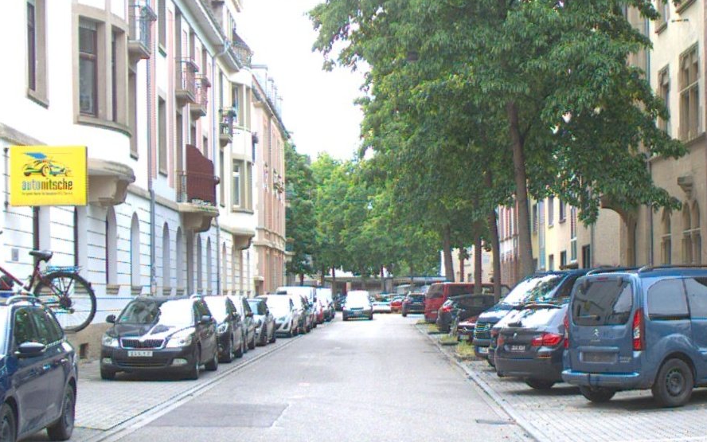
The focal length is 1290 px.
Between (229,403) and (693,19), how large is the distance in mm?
20038

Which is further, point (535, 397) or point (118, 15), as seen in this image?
point (118, 15)

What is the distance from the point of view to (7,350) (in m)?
11.8

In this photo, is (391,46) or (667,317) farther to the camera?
(391,46)

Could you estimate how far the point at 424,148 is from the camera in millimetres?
41322

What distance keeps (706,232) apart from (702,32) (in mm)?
4997

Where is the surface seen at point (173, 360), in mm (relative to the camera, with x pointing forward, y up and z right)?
(22893, -2355, -3177)

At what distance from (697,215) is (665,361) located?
1839cm

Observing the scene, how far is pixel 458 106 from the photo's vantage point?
3692 cm

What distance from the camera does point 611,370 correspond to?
17096 millimetres

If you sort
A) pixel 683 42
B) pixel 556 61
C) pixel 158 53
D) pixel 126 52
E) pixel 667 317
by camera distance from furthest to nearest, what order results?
pixel 158 53, pixel 683 42, pixel 126 52, pixel 556 61, pixel 667 317

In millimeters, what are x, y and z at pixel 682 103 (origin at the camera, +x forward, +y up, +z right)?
(35699, 3137, 9195)

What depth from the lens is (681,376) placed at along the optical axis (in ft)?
55.8

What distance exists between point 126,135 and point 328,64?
603cm

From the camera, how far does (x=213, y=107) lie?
52235 mm

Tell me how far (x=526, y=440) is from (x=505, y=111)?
743 inches

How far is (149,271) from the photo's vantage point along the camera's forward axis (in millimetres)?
36732

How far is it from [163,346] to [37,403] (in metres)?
10.7

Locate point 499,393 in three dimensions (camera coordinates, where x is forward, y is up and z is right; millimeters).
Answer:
(21016, -2708, 2414)

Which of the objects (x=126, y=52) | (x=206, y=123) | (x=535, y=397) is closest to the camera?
(x=535, y=397)

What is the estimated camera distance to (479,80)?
2967 cm

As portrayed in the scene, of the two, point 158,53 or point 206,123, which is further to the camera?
point 206,123

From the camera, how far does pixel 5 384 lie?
11.2 m
